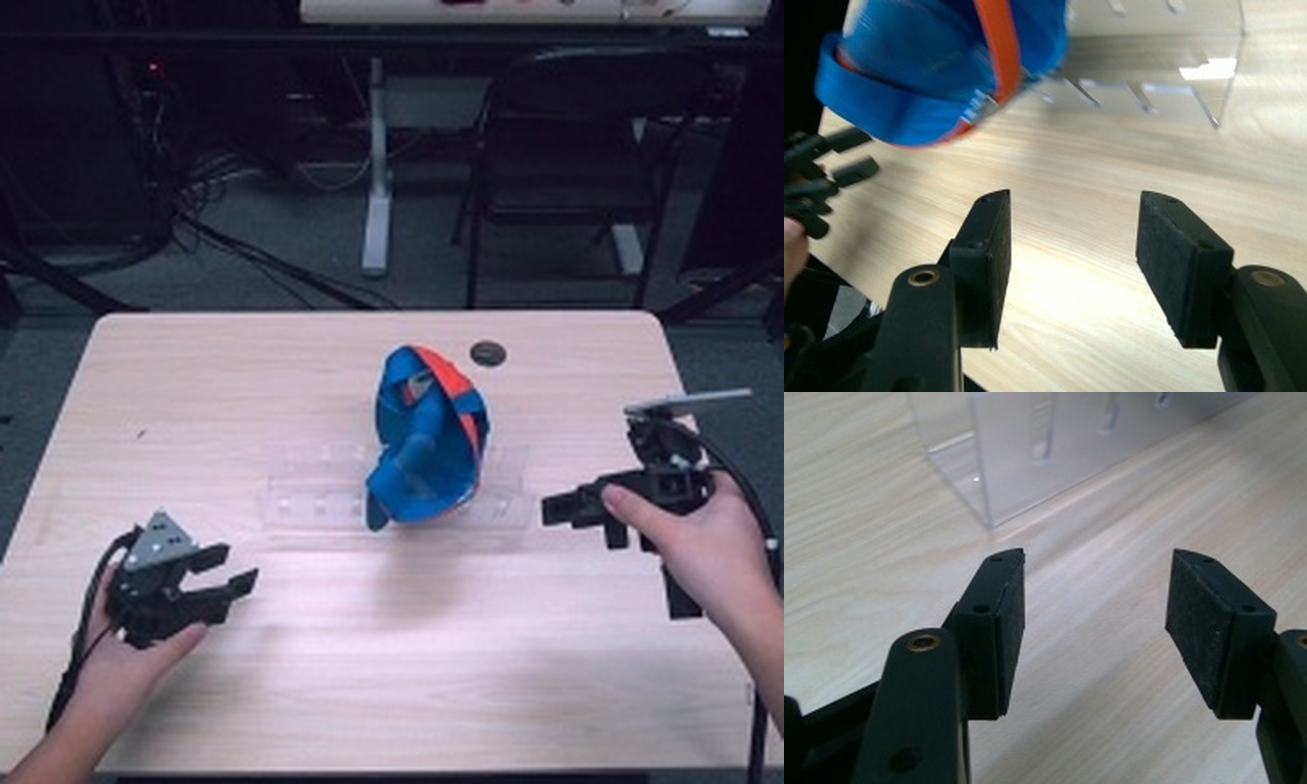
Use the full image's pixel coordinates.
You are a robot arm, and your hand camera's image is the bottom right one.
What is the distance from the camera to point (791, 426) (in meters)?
0.22

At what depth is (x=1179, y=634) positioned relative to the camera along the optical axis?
100 millimetres

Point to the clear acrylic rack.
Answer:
[1036,442]

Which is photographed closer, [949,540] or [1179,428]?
[949,540]

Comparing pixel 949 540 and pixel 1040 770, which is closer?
pixel 1040 770

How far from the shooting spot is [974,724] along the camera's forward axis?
138mm

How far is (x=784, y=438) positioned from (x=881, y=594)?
121 millimetres

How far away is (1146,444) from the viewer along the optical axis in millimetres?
213

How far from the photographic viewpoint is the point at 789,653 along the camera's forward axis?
0.494 feet

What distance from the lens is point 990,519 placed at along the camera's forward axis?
6.97 inches

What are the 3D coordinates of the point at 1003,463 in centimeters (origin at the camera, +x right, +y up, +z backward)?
(-1.7, 5.1, -15.7)

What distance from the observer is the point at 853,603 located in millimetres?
162

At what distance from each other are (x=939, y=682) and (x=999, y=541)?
12.3 cm

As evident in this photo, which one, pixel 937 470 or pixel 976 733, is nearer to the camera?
pixel 976 733

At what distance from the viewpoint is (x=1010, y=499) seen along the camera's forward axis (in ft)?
0.58

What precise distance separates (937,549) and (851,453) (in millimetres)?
84

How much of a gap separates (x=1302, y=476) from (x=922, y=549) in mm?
211

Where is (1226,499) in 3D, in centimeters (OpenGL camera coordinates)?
(9.7, 4.8, -19.8)
